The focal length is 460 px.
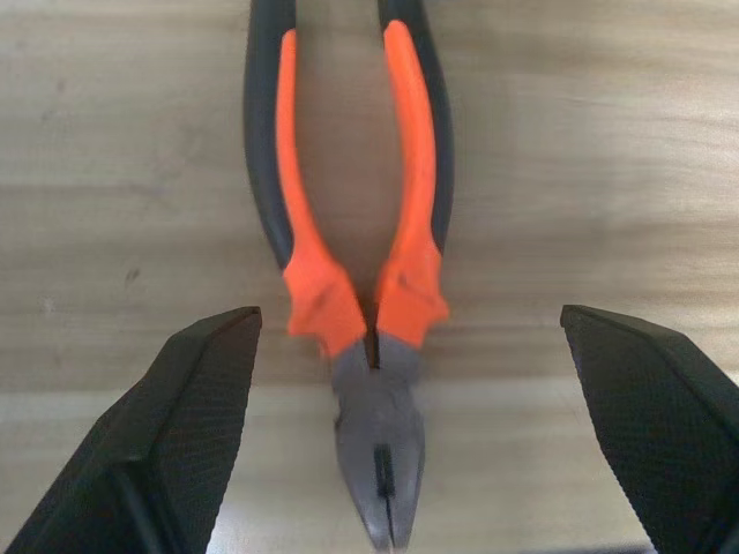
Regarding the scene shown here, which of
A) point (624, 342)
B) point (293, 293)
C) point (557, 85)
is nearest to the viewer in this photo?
point (624, 342)

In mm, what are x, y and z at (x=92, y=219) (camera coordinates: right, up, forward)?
(-66, 14, 111)

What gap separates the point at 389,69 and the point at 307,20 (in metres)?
0.025

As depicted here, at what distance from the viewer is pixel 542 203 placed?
12.5cm

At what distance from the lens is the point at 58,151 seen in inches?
4.32

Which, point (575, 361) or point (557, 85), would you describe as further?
point (557, 85)

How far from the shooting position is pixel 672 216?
0.129 meters

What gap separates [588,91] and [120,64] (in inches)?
4.83

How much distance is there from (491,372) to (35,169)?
0.125 meters

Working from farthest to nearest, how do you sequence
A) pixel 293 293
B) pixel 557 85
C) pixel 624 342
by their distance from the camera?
pixel 557 85, pixel 293 293, pixel 624 342

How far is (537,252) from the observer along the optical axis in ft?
0.408

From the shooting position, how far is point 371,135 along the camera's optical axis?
11.5cm

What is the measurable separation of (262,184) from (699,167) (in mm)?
123

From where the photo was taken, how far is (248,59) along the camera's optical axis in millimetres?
102

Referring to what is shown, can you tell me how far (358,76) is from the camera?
0.376ft

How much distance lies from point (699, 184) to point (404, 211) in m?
0.092

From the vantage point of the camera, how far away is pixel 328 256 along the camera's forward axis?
3.98 inches

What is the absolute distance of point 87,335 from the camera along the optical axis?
11.0cm

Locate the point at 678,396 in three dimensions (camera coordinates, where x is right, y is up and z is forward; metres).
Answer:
(0.046, -0.018, 0.066)

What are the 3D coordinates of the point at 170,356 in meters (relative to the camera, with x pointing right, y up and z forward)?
(-0.030, -0.013, 0.071)

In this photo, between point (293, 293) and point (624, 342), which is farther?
point (293, 293)

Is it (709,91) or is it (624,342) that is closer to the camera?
(624,342)

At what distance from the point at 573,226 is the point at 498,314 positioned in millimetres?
33
